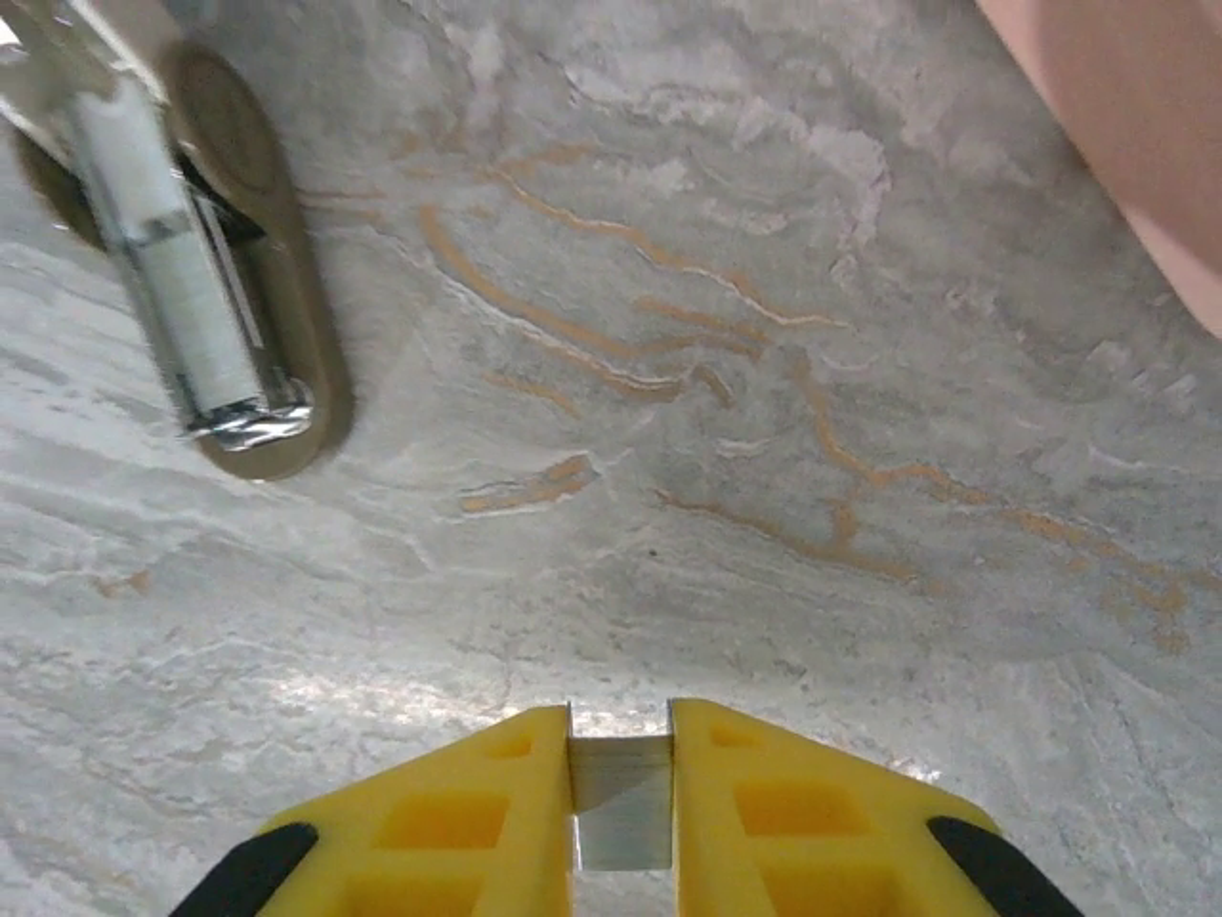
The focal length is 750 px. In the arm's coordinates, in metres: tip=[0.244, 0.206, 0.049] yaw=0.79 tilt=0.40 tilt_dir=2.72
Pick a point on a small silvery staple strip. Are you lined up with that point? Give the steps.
Small silvery staple strip: pixel (621, 805)
Where the gripper would land: (622, 741)
Error right in the image ≈ 0.000 m
Error up in the image ≈ -0.008 m
Image right, in the arm's axes = (cos(yaw), sin(yaw)) = (cos(0.79), sin(0.79)) = (0.704, 0.710)
Image up, in the arm's axes = (-sin(yaw), cos(yaw)) = (-0.710, 0.704)
Move = error right × image right + error up × image up = 0.000 × (0.704, 0.710) + (-0.008) × (-0.710, 0.704) = (0.006, -0.006) m
Target = tip + move = (0.244, 0.206) + (0.006, -0.006) = (0.250, 0.200) m
Distance to move = √(0.006² + (-0.006)²) = 0.008 m
Lined up (within 0.02 m)? 0.008 < 0.02, so yes
